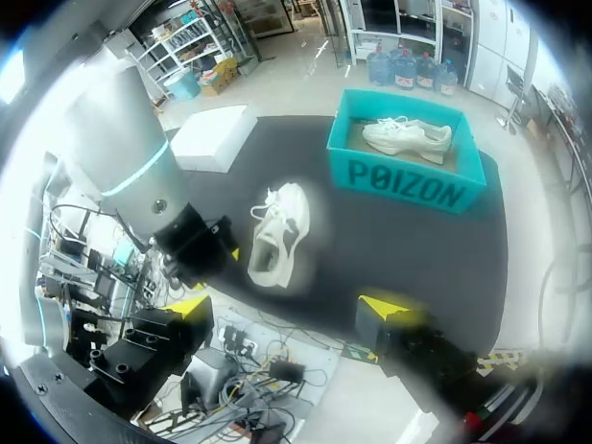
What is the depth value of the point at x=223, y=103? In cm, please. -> 244.3cm.
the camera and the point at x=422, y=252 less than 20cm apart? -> No.
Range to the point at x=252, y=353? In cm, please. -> 100.7cm.
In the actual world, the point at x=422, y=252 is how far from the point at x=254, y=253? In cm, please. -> 42.5cm.
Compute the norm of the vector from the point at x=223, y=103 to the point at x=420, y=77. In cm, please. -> 264.3cm.
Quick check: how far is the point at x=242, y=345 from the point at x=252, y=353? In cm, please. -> 7.9cm.
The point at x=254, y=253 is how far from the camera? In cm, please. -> 47.0cm.
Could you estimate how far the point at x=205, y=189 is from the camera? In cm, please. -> 71.1cm.
